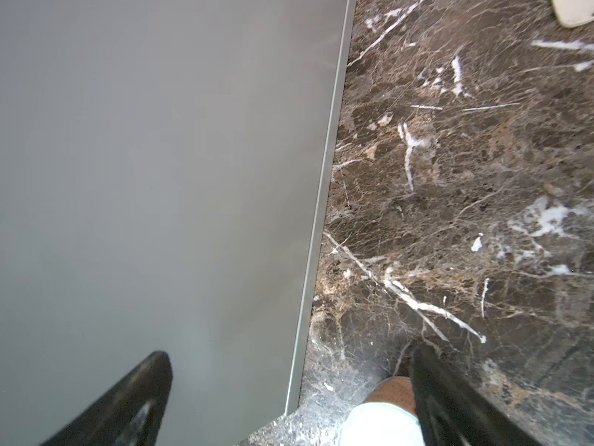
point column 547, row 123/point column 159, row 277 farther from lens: point column 547, row 123
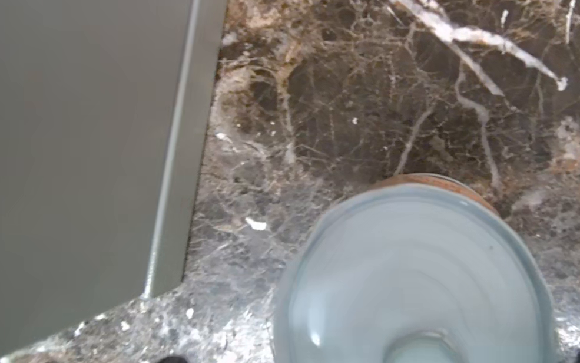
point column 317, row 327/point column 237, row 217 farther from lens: point column 237, row 217
